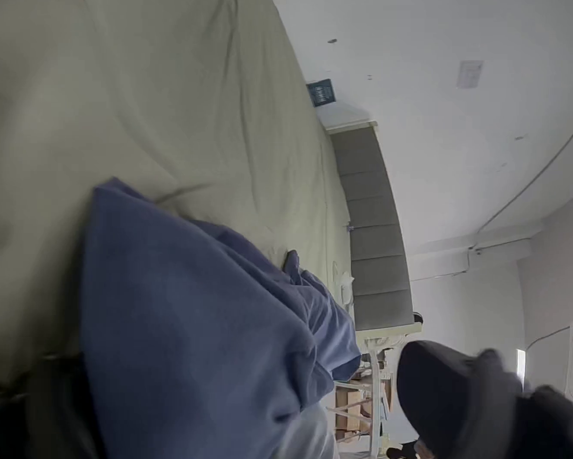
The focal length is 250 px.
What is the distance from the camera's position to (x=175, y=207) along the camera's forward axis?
12.5 cm

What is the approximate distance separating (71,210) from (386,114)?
154.9 centimetres

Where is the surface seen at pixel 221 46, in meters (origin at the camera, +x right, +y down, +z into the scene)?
(-0.066, -0.192, 0.206)

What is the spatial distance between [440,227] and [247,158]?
10.066 feet

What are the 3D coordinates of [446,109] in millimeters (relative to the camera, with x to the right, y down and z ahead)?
(1028, -757, 1238)

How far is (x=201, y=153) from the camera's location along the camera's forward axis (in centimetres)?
15.8

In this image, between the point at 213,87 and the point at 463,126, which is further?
the point at 463,126

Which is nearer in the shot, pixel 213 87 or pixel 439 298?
pixel 213 87

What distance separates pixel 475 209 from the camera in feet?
8.276

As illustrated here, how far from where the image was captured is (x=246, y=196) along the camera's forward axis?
9.08 inches

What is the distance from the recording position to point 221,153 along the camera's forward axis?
18.7cm

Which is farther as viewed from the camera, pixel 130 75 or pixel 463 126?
pixel 463 126

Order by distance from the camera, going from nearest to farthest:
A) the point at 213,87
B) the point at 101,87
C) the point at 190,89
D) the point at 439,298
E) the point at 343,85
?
1. the point at 101,87
2. the point at 190,89
3. the point at 213,87
4. the point at 343,85
5. the point at 439,298

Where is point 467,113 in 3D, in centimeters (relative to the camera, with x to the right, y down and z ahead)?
(123.8, -77.2, 125.9)

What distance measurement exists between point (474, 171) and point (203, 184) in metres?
2.577

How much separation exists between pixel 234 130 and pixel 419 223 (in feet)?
9.133

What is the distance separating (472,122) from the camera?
1.324 m

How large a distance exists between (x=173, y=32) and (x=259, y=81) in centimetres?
22.8

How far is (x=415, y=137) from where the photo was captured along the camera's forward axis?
1.470m

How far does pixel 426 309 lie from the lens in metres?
3.027

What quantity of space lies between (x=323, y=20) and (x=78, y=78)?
3.704 ft

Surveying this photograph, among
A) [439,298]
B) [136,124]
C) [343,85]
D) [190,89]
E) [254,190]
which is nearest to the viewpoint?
[136,124]

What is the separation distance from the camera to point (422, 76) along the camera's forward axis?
104.0cm
